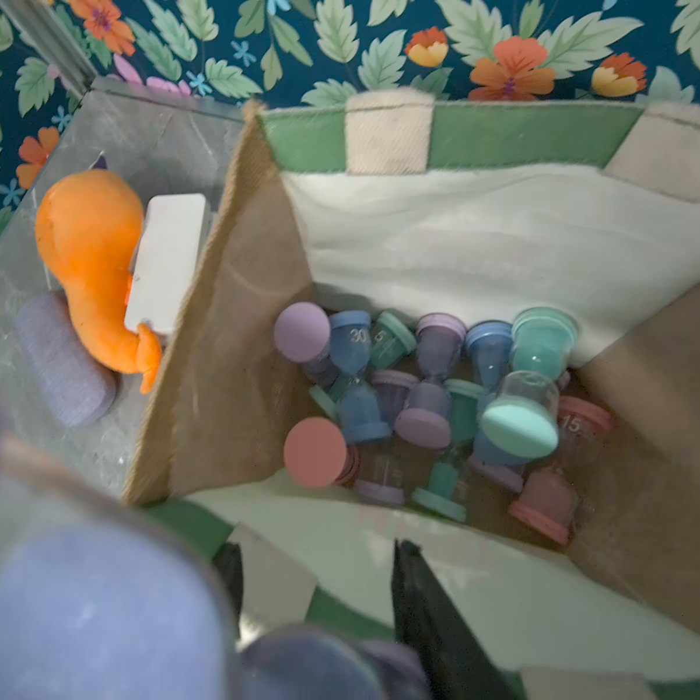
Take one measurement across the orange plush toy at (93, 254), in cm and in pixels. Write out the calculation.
Real span ≈ 18.7 cm
Edges: (83, 172), (108, 367)
Span in the image = √((108 − 83)² + (367 − 172)²) = 197 px
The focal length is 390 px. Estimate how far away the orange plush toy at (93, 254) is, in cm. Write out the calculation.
Distance = focal length × real span ÷ span in the image = 390 × 18.7 ÷ 197 = 37.0 cm
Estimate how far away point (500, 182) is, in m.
0.187
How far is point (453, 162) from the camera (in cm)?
17.9
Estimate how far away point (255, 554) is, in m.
0.149
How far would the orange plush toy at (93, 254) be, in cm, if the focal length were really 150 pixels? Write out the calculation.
Distance = focal length × real span ÷ span in the image = 150 × 18.7 ÷ 197 = 14.2 cm
